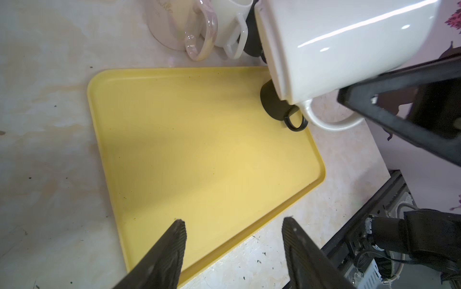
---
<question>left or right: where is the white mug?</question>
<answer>right</answer>
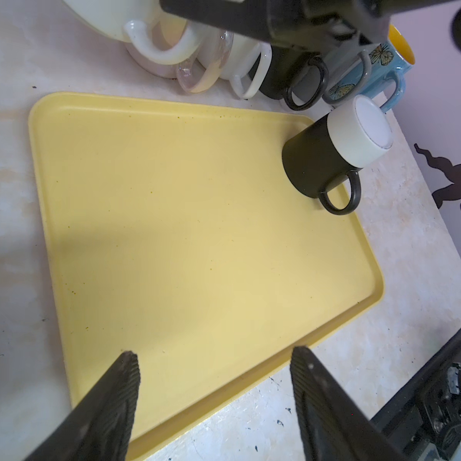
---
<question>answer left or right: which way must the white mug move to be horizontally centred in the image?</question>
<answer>right</answer>
